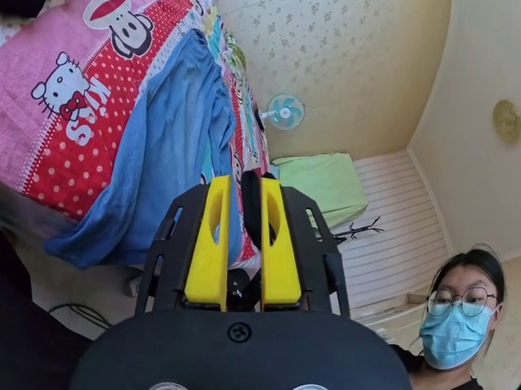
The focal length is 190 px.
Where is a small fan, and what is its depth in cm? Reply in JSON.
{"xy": [285, 111], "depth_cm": 172.3}
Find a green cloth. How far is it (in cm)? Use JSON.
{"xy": [331, 180], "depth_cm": 241.2}
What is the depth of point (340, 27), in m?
1.251
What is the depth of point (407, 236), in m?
2.094
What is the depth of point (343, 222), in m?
2.355
